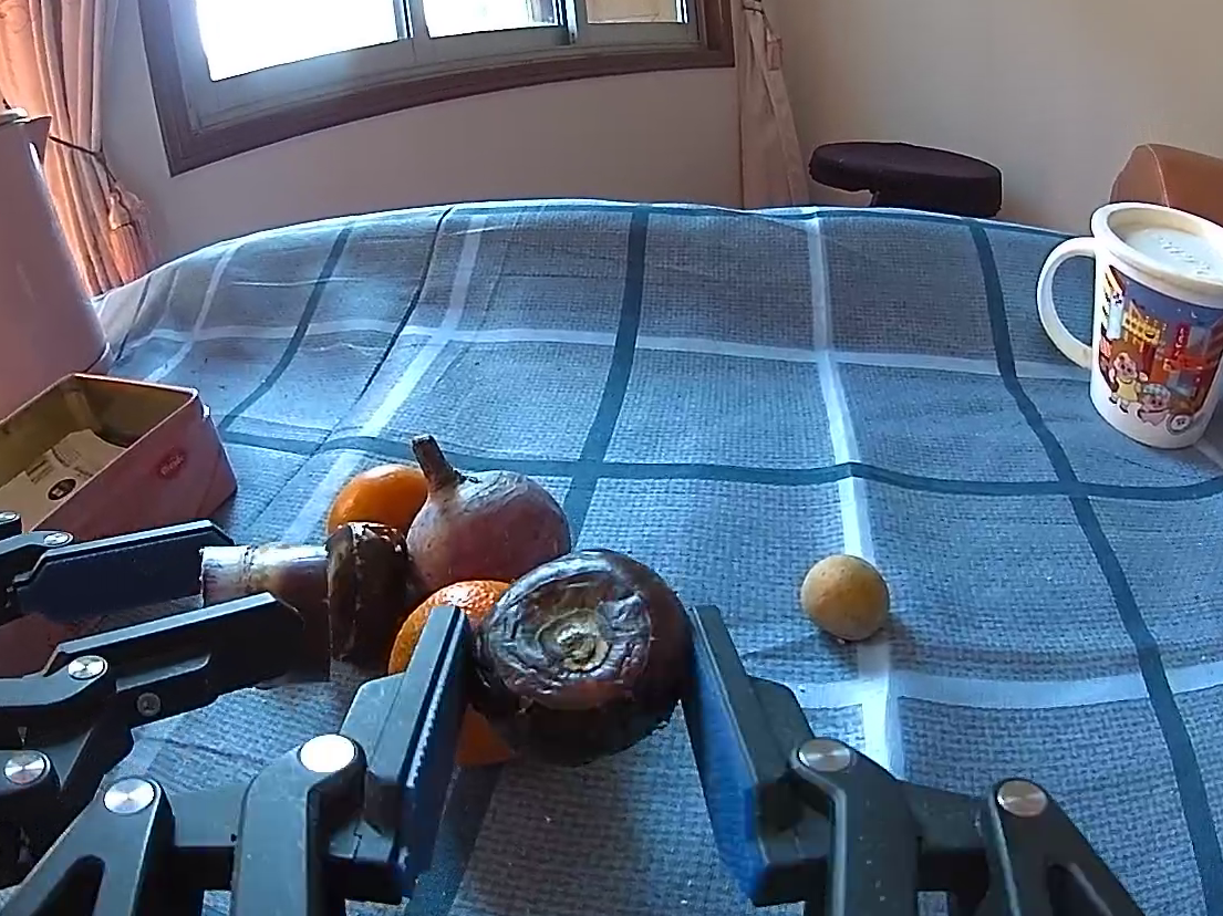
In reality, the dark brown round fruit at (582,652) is 1.4 inches wide.
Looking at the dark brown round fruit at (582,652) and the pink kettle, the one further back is the pink kettle.
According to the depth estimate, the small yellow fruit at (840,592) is 7.1 inches from the camera.
